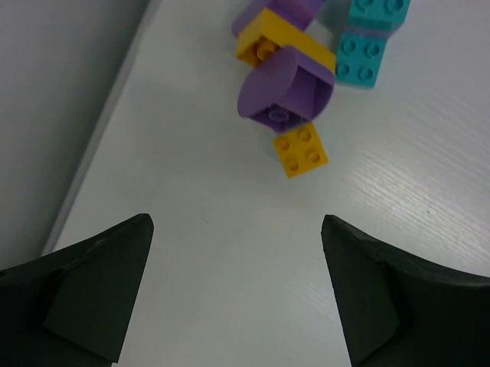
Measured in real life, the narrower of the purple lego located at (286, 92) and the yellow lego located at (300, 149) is the yellow lego.
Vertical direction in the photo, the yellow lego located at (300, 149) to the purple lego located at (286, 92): up.
